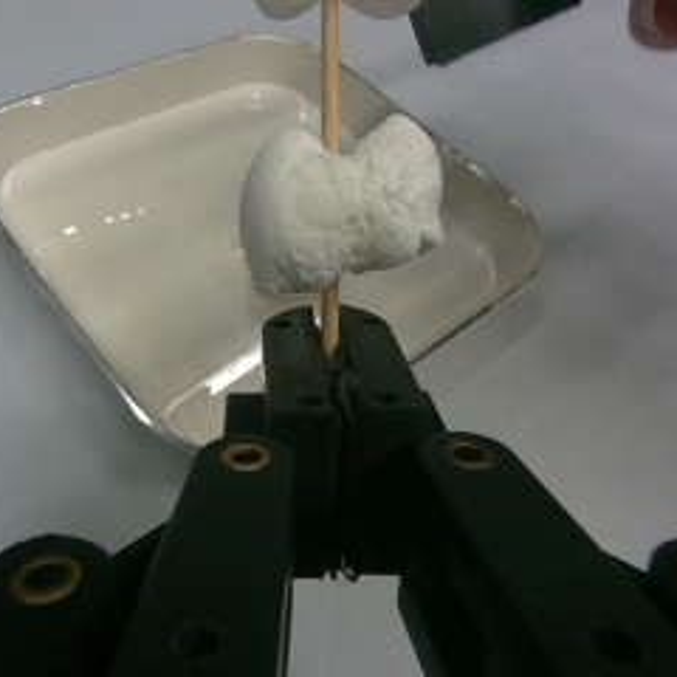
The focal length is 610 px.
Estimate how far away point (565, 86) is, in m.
0.298
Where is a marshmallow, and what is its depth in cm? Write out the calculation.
Location: (339, 210)
Opposite edges: (241, 218), (442, 191)
Apparent size = sqrt((442 - 241)^2 + (218 - 191)^2) = 203 px
Actual size ≈ 3.2 cm
Distance from the camera = focal length * actual size / apparent size = 610 * 3.2 / 203 = 9.6 cm
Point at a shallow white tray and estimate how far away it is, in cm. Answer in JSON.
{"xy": [102, 165], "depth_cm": 21.5}
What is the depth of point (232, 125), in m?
0.238
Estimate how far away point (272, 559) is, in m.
0.056
